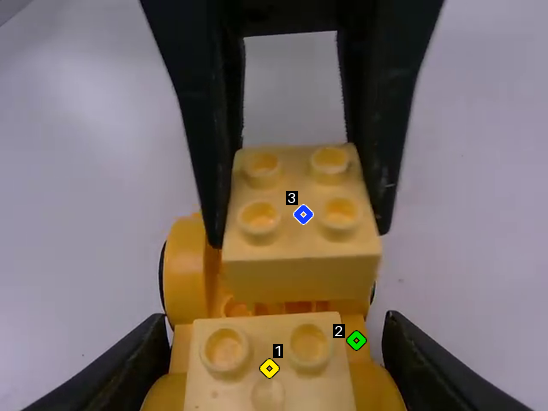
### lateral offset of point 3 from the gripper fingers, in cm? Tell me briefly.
0.6 cm right to line up with point 3.

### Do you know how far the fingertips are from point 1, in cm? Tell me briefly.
About 3.0 cm straight-line.

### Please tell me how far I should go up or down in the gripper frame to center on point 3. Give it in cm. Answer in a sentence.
Move 3.9 cm up.

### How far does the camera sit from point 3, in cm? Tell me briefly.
Depth: 7.5 cm.

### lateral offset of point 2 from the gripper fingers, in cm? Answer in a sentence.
I'd say 2.0 cm right.

